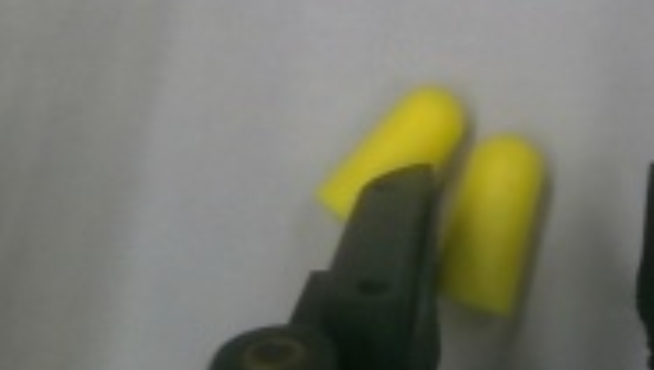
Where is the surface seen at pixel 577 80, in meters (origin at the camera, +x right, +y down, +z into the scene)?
(0.039, -0.016, 0.115)

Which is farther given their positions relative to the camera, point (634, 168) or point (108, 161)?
point (108, 161)

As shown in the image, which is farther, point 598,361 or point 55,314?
point 55,314

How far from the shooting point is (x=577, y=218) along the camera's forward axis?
4.38 inches

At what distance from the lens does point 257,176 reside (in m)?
0.125

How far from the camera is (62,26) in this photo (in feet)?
0.453

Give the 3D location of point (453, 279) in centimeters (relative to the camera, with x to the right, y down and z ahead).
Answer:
(1.9, 1.4, 11.1)

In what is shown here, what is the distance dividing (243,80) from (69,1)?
0.113ft

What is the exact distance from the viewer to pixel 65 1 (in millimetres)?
139

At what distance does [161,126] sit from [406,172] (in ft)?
0.163

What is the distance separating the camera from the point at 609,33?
0.378 feet

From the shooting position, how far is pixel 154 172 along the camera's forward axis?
12.9 centimetres

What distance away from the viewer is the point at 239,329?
0.120 metres

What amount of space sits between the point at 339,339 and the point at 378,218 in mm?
19

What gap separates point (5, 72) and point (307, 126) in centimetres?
5.3

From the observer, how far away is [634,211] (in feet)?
0.359

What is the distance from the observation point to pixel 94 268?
0.128 metres

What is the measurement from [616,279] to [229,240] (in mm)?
59

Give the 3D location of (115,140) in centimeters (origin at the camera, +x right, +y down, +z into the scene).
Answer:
(-3.3, -0.7, 13.2)

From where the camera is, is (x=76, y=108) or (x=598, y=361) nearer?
(x=598, y=361)

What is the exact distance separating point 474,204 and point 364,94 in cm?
2.7
